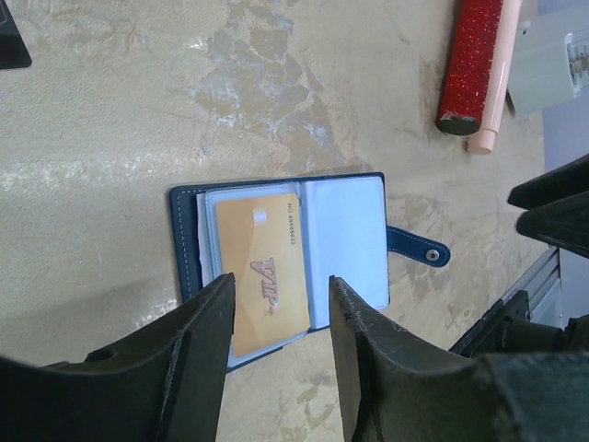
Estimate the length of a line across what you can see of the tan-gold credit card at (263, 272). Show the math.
Real span ≈ 8.5 cm
Endpoints: (255, 197), (272, 343)
Span in pixels = sqrt((272 - 255)^2 + (343 - 197)^2) = 147 px
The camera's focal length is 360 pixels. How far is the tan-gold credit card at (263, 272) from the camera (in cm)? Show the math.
Depth = focal length * real span / span in pixels = 360 * 8.5 / 147 = 20.8 cm
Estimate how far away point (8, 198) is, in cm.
13.6
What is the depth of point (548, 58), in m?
0.42
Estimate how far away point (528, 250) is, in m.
0.56
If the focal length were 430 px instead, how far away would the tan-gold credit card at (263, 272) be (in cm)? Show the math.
Depth = focal length * real span / span in pixels = 430 * 8.5 / 147 = 24.9 cm
